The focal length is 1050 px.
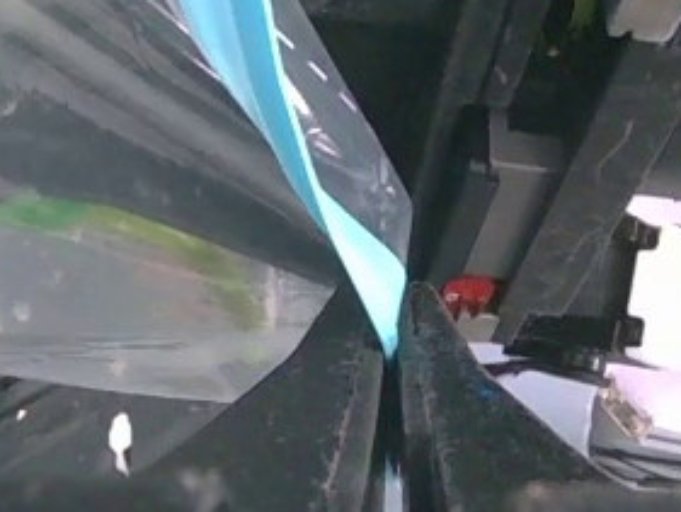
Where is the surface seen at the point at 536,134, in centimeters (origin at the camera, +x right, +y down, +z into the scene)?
(2.7, -1.7, 14.1)

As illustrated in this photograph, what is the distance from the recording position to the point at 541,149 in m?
0.140

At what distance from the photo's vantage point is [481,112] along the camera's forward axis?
0.458 feet

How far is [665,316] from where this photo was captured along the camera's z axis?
0.499 m

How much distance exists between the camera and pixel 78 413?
0.420m

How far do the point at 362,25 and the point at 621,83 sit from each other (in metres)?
0.038

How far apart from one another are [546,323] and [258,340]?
0.372m

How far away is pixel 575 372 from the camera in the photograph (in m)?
0.528

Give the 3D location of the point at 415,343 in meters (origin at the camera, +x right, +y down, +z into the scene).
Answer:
(0.008, 0.009, 0.115)

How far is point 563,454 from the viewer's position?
0.281ft

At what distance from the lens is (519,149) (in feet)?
0.458

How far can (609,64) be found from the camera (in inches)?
4.67

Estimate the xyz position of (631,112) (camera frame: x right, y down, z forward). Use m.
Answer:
(0.035, -0.017, 0.122)

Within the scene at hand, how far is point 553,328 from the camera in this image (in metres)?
0.516
